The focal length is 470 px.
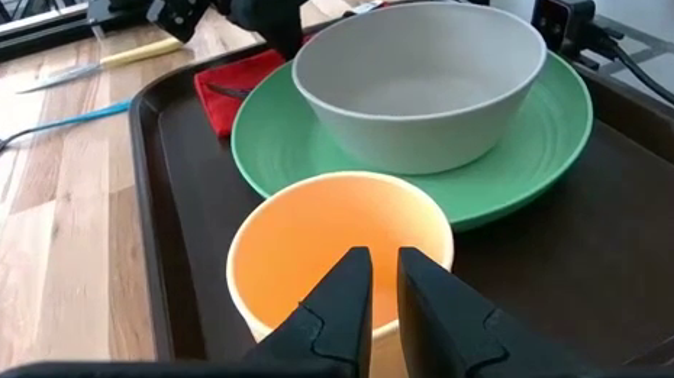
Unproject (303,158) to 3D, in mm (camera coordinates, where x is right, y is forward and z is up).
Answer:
(-26, 366, 24)

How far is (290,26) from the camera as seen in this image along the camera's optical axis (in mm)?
423

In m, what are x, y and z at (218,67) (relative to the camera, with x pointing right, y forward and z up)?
(-0.126, 0.502, 0.130)

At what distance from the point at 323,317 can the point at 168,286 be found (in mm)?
242

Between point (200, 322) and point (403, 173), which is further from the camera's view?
point (403, 173)

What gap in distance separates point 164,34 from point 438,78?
42.4 cm

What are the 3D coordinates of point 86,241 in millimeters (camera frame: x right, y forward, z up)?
(-187, 352, -39)

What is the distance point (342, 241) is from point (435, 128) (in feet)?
0.30

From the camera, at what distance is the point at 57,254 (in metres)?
0.35

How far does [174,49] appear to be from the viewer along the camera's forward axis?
0.60 metres

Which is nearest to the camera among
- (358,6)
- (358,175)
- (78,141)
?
(358,175)

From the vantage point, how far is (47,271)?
33.4 cm

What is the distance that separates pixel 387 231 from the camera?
0.22 m

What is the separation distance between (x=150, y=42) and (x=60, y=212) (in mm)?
329

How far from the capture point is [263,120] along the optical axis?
378 millimetres

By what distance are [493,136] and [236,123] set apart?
188 millimetres

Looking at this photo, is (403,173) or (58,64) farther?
(58,64)

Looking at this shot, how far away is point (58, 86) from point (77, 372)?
645 mm

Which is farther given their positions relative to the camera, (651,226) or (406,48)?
(406,48)

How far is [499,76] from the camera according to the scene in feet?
1.18

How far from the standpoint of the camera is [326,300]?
0.254 feet

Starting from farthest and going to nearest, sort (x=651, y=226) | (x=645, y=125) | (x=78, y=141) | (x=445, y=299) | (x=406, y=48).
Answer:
(x=78, y=141) > (x=406, y=48) > (x=645, y=125) > (x=651, y=226) > (x=445, y=299)

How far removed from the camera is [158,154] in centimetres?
41.7
